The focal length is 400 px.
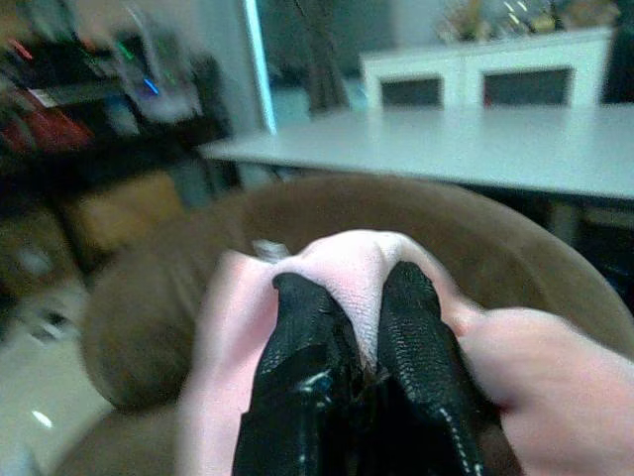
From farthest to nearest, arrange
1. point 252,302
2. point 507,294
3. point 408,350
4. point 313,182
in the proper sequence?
1. point 313,182
2. point 507,294
3. point 252,302
4. point 408,350

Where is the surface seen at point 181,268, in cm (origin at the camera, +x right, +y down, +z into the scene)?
(-24.4, 5.9, 72.8)

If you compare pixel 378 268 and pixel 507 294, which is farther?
pixel 507 294

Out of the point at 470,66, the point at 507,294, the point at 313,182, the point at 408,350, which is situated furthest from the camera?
the point at 470,66

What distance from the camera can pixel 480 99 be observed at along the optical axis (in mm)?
1183

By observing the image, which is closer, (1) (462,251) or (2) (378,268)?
(2) (378,268)

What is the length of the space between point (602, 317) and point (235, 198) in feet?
2.015

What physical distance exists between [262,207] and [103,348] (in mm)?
364

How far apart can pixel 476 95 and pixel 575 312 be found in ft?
3.128

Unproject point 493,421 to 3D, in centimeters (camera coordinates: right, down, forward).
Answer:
(2.5, 2.6, 5.6)

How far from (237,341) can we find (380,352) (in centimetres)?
5.6

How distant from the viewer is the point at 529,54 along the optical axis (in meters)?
1.055

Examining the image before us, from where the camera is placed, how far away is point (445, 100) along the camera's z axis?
1252mm

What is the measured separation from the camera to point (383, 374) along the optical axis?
6.3cm

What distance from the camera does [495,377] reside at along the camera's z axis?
66 mm

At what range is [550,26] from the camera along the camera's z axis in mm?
1278

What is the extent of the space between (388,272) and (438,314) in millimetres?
15

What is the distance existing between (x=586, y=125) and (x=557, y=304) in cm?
62.0

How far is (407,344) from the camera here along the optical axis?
0.063 metres

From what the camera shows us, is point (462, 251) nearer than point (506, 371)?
No

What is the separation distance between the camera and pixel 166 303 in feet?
2.337

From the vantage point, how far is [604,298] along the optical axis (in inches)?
16.12

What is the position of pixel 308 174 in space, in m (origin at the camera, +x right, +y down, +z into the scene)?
(-0.016, -0.121, 0.794)
